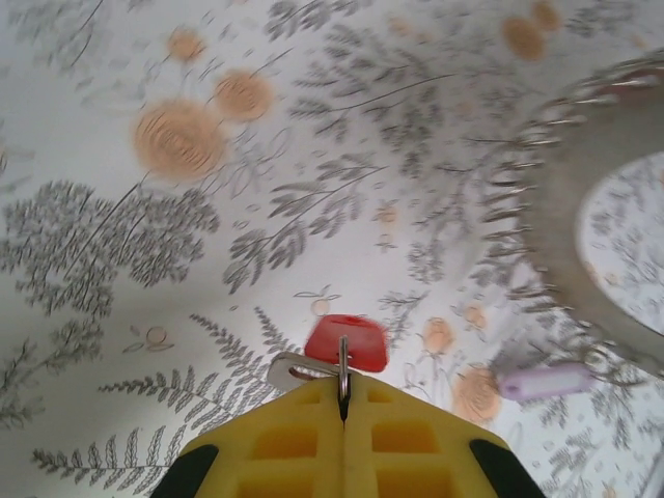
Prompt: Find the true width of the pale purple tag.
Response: 0.6 inches

